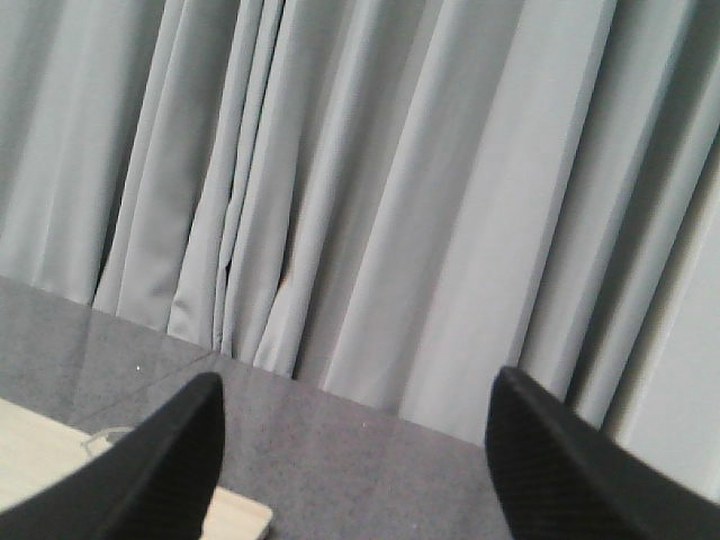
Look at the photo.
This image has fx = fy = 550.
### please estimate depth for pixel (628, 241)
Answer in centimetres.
72.1cm

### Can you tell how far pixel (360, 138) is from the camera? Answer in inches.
30.2in

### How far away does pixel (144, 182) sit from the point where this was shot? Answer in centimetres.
79.0cm

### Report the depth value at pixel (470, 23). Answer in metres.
0.722m

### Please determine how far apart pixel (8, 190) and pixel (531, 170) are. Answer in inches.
31.3in

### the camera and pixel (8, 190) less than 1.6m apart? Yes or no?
Yes

